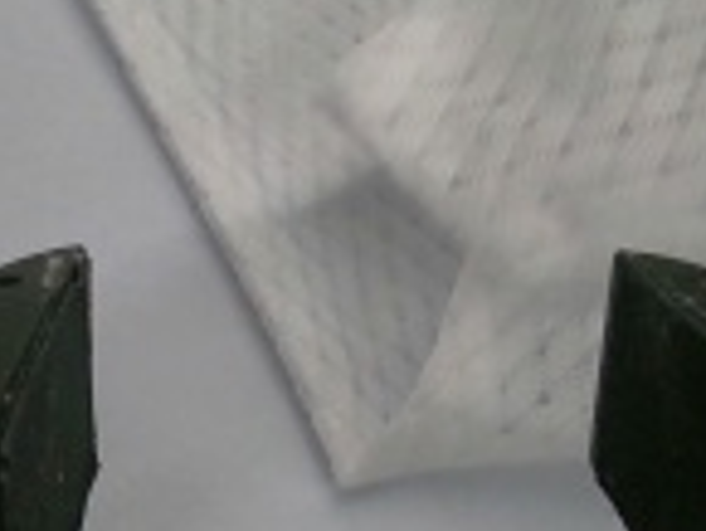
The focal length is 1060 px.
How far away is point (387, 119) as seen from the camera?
0.583 feet

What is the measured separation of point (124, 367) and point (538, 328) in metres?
0.063

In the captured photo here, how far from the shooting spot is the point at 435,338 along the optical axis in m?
0.176

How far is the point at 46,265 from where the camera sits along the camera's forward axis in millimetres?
97

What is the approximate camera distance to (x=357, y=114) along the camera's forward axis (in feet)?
0.592

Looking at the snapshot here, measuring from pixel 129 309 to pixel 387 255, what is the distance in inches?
1.79

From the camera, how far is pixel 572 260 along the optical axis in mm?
171

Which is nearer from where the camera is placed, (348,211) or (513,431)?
(513,431)

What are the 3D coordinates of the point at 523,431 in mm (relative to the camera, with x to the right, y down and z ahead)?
(25, 25, 160)

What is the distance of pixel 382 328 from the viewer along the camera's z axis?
17.3cm

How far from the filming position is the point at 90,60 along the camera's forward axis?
179mm

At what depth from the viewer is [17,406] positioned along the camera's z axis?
0.075 m

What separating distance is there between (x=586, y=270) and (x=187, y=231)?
0.209ft

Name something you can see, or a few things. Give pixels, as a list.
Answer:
- mesh (382, 440)

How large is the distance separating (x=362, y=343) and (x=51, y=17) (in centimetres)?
7.8

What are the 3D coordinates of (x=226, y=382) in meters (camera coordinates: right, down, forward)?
(-0.020, 0.018, 0.160)

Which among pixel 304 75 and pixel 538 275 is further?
pixel 304 75
